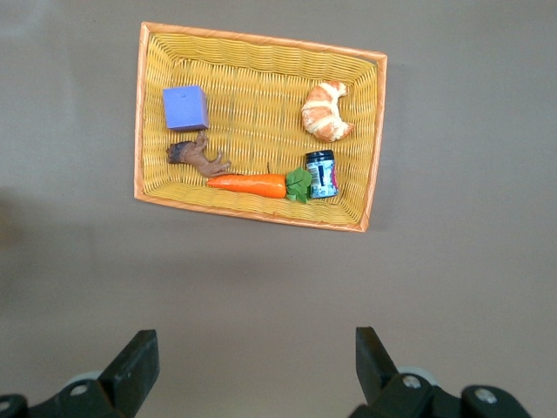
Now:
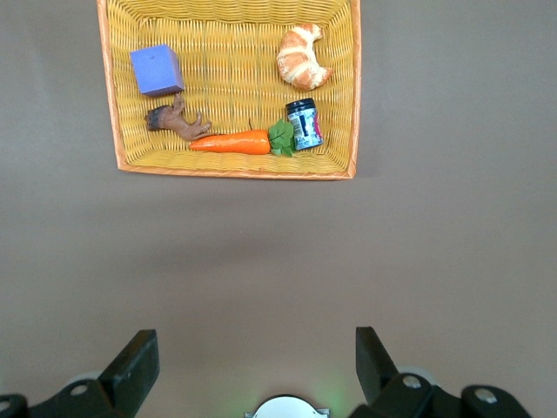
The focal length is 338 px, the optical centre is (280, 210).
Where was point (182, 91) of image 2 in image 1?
[206, 129]
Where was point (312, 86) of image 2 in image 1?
[332, 139]
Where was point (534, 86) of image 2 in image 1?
[545, 161]
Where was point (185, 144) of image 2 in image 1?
[202, 180]
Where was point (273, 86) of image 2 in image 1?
[295, 134]
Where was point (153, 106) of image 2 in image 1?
[176, 140]
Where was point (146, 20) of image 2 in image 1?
[181, 61]
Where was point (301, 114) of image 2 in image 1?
[320, 164]
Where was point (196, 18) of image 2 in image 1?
[229, 64]
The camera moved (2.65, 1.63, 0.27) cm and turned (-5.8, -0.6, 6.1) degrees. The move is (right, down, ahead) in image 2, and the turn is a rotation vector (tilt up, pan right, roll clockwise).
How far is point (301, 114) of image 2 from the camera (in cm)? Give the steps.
Match in image 1: (320, 164)
Lens distortion: small
Without the rotation = (320, 164) rotated by (5.8, 0.6, -6.1) degrees = (317, 124)
Disparity in x = 317 − 301 = 16 px
Pixels from centre = 317 − 280 = 37 px
Depth = (focal length × move right − pixels from centre × move ahead) ÷ disparity = (338 × 2.65 − 37 × 0.27) ÷ 16 = (895.7 − 9.99) ÷ 16 = 885.71 ÷ 16 = 55.4 cm
